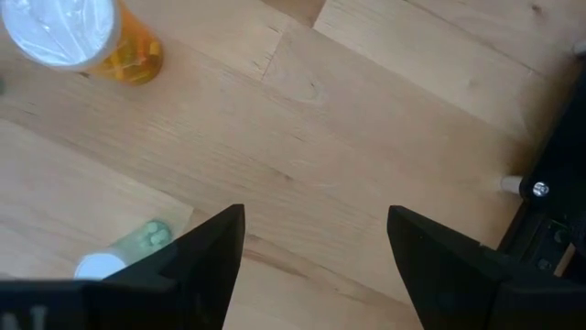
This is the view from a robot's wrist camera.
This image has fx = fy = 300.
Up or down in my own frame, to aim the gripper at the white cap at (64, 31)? The gripper should go up.
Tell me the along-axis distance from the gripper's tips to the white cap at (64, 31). About 1.6 inches.
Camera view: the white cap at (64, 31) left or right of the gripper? Should be left.
